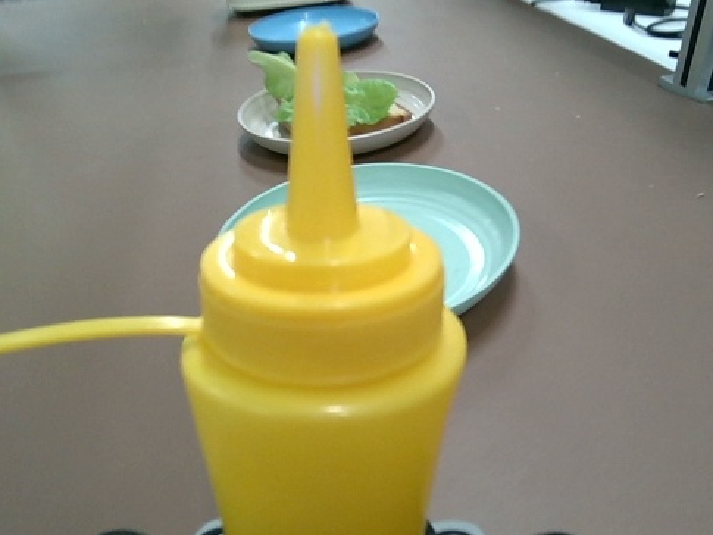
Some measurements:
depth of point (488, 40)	82 centimeters.
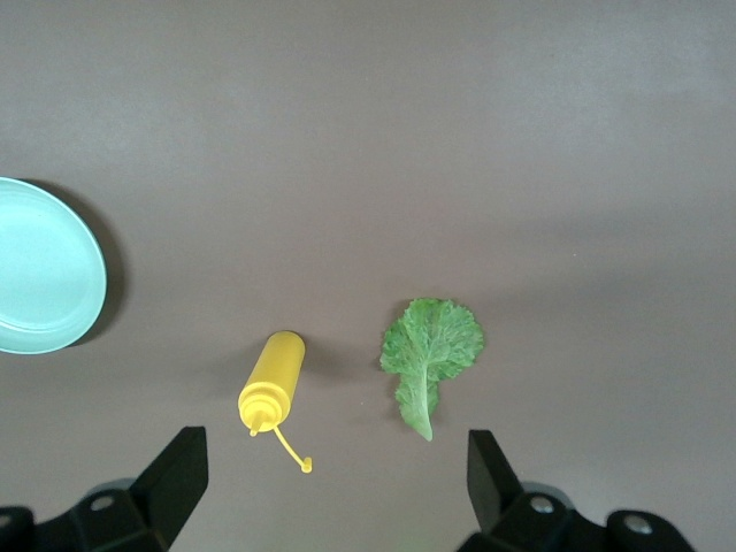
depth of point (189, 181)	48 centimeters.
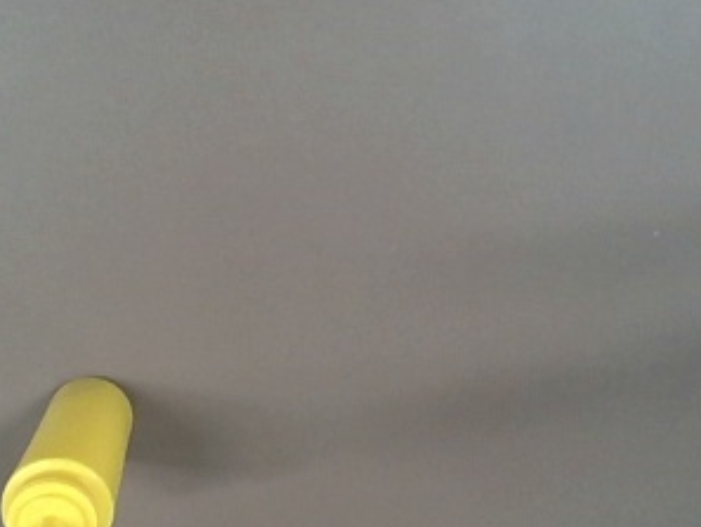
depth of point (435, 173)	52 centimeters.
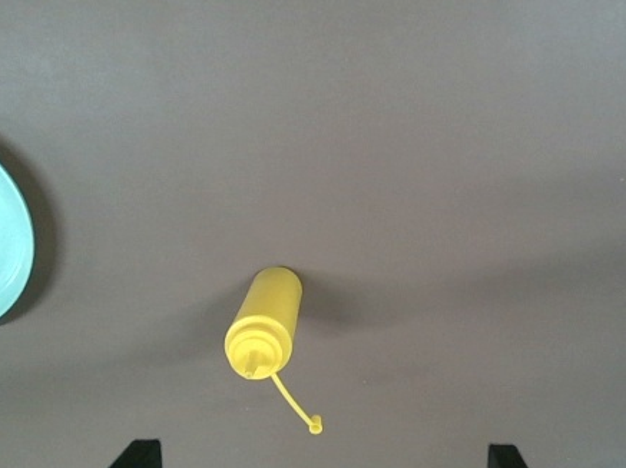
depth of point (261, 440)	57 centimeters.
